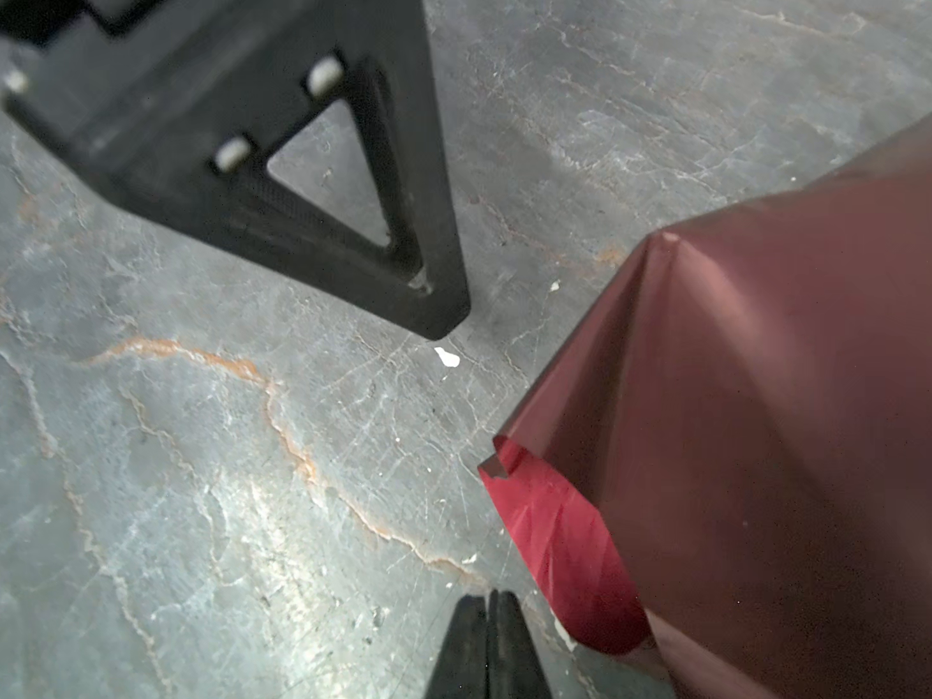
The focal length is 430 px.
- How far forward of the tool tip is the wrapping paper near (x=814, y=417), along the tool axis? Roughly is fine.
- 1 centimeter more.
- in my own camera frame should I move up or down so I'm pointing straight at the wrapping paper near (x=814, y=417)
- Up in the wrist-cam view.
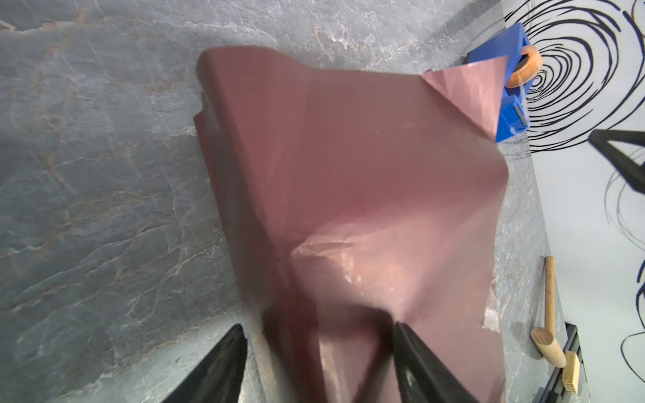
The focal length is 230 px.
- How far forward of the tool tip is the wrapping paper near (x=357, y=165), along the tool axis? Roughly is fine.
- 2 centimeters more.
- in my own camera frame should I move up or down so I'm pointing straight at the orange tape roll near (x=529, y=64)
- Up in the wrist-cam view.
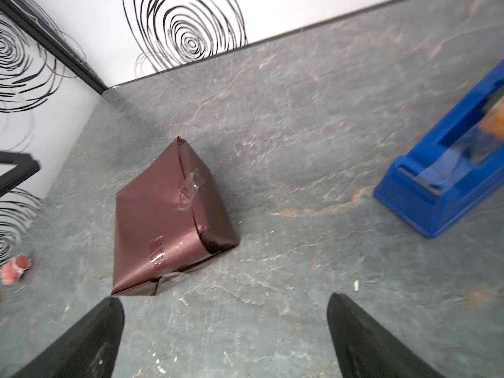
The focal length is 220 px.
- How far forward of the tool tip is the blue tape dispenser near (x=463, y=139), along the tool axis? Roughly is fine.
- 10 centimeters more.
- in my own camera frame should I move up or down so I'm pointing straight at the blue tape dispenser near (x=463, y=139)
- Up in the wrist-cam view.
